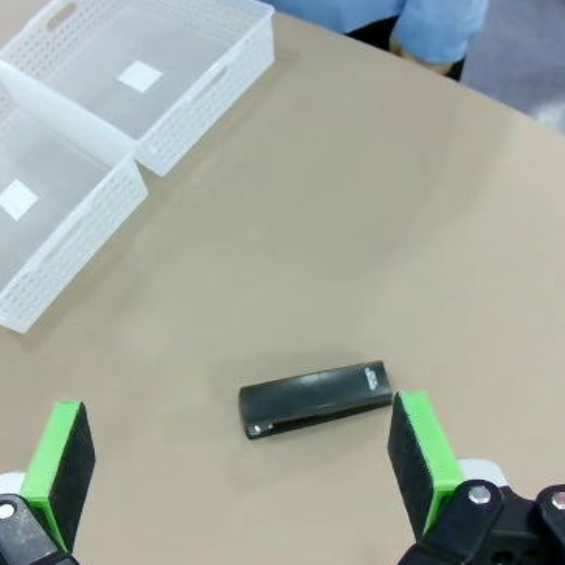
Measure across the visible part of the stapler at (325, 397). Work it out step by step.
Physical size ≈ 11.3 cm
Opposite edges: (239, 415), (388, 385)
Size in the image = √((388 − 239)² + (415 − 385)²) = 152 px
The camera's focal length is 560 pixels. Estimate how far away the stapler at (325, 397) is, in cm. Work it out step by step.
Depth = focal length × physical size ÷ size in the image = 560 × 11.3 ÷ 152 = 41.6 cm
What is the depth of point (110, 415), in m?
0.475
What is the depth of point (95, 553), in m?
0.422
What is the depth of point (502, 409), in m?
0.400
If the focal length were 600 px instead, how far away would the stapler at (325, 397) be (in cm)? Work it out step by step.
Depth = focal length × physical size ÷ size in the image = 600 × 11.3 ÷ 152 = 44.6 cm
